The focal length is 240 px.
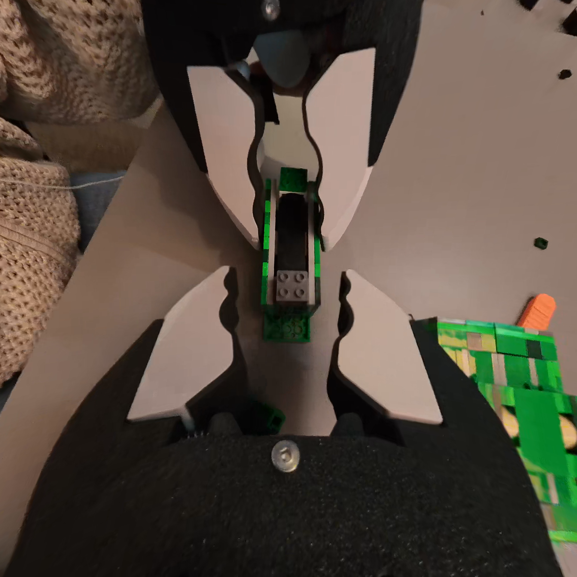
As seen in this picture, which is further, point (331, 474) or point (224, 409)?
point (224, 409)

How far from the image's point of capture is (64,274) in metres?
0.265

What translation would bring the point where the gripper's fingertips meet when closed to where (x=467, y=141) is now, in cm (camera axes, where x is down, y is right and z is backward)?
(-13.2, 17.2, -9.0)

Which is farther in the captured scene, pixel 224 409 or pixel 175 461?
pixel 224 409

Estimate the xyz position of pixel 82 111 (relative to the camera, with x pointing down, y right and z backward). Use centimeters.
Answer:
(-19.0, -22.1, -25.9)

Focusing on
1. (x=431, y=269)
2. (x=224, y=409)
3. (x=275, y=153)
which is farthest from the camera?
(x=275, y=153)

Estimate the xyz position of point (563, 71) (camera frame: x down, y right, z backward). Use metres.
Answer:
(-0.234, 0.296, -0.261)

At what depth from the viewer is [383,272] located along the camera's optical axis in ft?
0.627

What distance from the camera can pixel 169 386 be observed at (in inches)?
2.62

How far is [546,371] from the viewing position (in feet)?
0.418

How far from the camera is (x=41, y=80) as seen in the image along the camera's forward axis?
216 mm

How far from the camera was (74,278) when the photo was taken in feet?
0.578

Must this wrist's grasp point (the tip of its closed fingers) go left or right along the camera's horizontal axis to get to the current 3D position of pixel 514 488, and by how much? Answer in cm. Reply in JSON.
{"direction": "right", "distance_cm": 4.5}

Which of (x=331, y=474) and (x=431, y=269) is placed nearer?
(x=331, y=474)

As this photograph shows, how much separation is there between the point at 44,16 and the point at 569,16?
1.992 ft

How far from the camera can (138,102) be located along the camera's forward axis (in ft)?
0.811

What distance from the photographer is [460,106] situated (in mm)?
245

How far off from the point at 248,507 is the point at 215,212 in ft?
0.629

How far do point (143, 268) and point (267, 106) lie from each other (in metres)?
0.138

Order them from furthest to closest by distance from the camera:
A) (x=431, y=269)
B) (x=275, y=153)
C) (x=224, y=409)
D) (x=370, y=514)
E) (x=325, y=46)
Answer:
(x=275, y=153) > (x=431, y=269) > (x=325, y=46) > (x=224, y=409) > (x=370, y=514)

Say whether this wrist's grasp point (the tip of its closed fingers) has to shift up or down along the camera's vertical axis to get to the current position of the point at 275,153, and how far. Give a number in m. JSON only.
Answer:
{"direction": "up", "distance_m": 0.111}

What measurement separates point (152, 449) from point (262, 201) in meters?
0.170

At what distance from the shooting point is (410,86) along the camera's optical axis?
0.817ft

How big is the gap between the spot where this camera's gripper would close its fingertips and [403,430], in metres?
0.100

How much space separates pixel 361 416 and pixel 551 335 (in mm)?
141

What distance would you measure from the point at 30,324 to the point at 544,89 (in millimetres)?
582

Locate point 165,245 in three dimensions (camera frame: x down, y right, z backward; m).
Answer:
(-0.033, -0.095, -0.187)
